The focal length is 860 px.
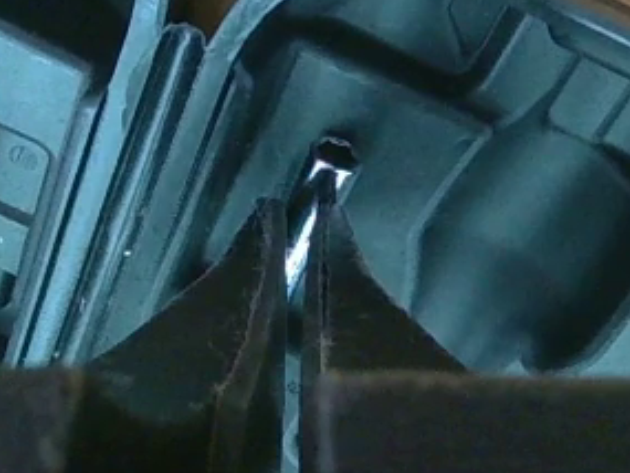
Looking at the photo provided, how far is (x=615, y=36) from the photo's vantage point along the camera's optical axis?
10.8 centimetres

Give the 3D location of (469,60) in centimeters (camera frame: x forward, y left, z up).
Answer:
(13.9, -2.6, 2.9)

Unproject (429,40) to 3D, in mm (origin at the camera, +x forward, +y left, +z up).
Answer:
(139, -19, 32)

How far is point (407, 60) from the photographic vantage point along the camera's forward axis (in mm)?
141

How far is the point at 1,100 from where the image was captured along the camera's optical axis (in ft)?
0.460

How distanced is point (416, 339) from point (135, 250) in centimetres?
7.0

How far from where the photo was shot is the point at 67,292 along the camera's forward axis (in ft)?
0.510

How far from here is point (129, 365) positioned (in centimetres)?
8.2

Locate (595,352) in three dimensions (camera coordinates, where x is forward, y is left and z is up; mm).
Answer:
(149, -48, -19)

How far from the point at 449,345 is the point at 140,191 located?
2.63 inches

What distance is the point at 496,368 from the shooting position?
0.546ft

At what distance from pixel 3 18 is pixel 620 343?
114mm

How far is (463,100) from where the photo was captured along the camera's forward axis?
0.141 m

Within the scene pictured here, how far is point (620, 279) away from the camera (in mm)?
146

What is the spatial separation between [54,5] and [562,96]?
85 millimetres

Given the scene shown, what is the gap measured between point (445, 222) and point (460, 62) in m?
0.028

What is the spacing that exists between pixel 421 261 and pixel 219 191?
0.127 ft

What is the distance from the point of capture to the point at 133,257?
14.8 cm
